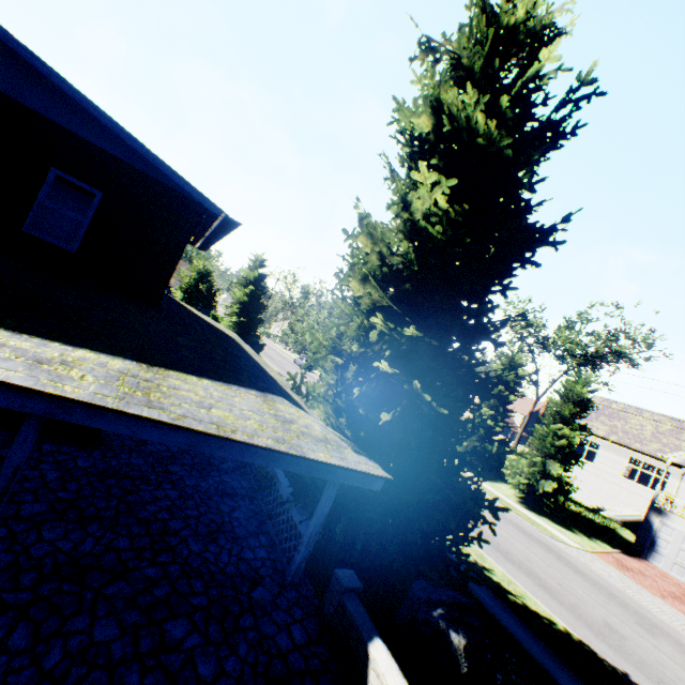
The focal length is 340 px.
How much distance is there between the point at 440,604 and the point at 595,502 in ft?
102

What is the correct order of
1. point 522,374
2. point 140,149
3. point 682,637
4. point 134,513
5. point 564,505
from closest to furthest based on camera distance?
point 134,513
point 140,149
point 682,637
point 564,505
point 522,374

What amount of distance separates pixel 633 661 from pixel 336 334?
50.8 meters

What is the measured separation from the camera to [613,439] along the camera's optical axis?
99.7 feet

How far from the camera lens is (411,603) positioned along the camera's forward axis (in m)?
7.50

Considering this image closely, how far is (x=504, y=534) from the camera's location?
16.6 m

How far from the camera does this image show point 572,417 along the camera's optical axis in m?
24.7

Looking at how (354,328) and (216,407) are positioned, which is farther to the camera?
(354,328)

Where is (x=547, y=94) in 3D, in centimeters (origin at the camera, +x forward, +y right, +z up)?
(723, 433, 523)

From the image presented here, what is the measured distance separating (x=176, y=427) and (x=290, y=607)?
4.40 metres

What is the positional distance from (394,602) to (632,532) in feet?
99.2

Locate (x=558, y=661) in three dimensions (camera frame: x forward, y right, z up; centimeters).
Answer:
(845, 532, -789)

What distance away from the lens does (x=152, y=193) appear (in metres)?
8.70

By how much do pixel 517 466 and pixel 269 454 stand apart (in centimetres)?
2533

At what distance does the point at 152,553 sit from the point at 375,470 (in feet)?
14.7

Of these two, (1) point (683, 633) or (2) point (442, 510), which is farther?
(1) point (683, 633)

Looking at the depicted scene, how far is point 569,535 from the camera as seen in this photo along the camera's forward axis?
71.9 feet

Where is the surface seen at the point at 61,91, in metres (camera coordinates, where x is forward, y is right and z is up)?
(7.64, -6.27, 5.60)

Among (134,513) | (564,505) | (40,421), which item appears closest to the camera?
(40,421)

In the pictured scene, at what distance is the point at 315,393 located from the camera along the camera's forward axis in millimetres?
8594

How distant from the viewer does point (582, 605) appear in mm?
12594

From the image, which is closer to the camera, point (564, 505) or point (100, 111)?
point (100, 111)

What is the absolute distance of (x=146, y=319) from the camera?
26.2ft
